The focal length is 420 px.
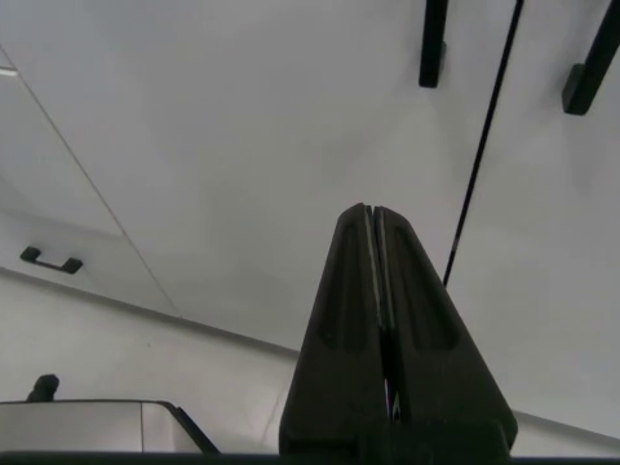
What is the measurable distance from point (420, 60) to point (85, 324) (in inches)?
32.61

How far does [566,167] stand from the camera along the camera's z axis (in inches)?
10.81

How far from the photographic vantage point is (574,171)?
10.84 inches

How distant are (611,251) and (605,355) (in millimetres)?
185

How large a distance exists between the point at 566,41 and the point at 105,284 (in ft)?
2.37

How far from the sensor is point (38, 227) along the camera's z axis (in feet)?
2.08

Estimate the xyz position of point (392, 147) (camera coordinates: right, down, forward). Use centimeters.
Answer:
(6.1, -6.2, 31.1)

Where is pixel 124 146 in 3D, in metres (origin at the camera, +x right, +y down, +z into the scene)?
(-0.171, -0.080, 0.409)

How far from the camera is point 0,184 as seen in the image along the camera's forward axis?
55.3 cm

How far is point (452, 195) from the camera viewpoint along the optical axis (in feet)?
1.09

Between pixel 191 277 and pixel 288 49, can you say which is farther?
pixel 191 277

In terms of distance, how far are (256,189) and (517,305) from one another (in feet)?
0.94

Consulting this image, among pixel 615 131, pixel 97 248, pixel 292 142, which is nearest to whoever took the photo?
pixel 615 131

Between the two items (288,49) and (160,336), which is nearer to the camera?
(288,49)

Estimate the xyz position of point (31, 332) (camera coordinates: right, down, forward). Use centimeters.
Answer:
(-53.2, 19.3, 85.7)

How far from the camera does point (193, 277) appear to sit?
0.59 metres

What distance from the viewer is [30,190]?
21.35 inches

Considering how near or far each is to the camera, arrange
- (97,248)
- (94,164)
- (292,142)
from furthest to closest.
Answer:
(97,248) → (94,164) → (292,142)

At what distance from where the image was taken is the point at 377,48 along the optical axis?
0.830ft

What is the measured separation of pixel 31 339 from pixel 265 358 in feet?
1.50

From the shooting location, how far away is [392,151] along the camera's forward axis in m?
0.31

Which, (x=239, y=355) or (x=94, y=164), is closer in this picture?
(x=94, y=164)

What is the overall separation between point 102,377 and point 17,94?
55.2 centimetres
